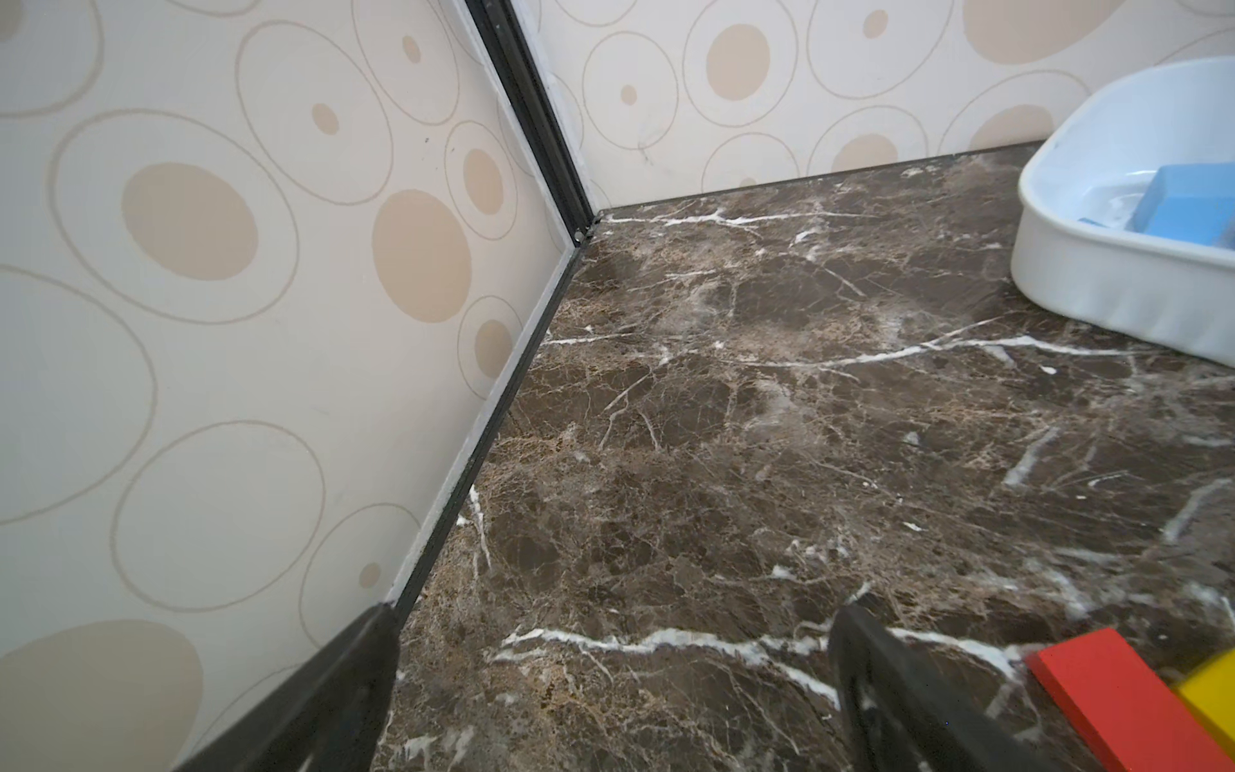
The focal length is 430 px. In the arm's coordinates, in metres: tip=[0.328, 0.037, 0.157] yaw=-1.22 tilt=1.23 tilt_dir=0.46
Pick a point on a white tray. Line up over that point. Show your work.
White tray: at (1104, 159)
Going straight down, the gripper lands at: (715, 720)
Error right in the picture: about 0.299 m
Error up in the picture: about 0.258 m
Picture right, in the arm's axes = (cos(yaw), sin(yaw)) = (cos(-1.22), sin(-1.22)) = (0.344, -0.939)
Picture up, in the arm's axes = (-sin(yaw), cos(yaw)) = (0.939, 0.344)
Move = error right * picture right + error up * picture up = 0.299 * (0.344, -0.939) + 0.258 * (0.939, 0.344) = (0.345, -0.192) m
Target = tip + move = (0.328, 0.037) + (0.345, -0.192) = (0.673, -0.155) m
Distance to move = sqrt(0.345^2 + (-0.192)^2) = 0.395 m
Lined up before the move (within 0.02 m)? 0.395 >= 0.02, so no
